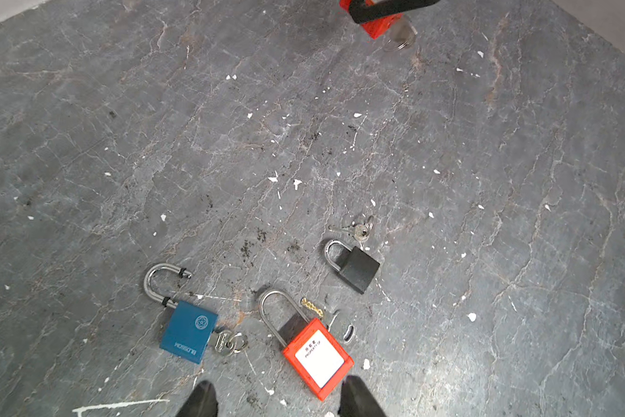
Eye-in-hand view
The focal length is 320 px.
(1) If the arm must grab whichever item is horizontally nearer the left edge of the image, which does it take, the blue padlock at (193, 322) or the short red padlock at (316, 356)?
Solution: the blue padlock
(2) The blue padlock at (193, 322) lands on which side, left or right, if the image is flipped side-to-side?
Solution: right
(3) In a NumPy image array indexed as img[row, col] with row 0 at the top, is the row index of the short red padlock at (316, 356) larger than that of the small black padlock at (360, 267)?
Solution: yes
